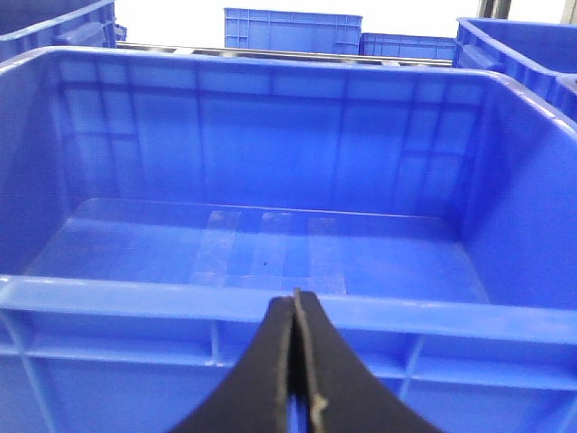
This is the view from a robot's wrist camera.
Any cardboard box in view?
no
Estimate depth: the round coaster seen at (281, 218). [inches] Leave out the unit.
not visible
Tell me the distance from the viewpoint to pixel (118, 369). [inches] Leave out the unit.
6.6
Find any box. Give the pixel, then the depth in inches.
(270, 244), 16.1 inches
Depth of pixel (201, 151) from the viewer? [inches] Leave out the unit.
16.8
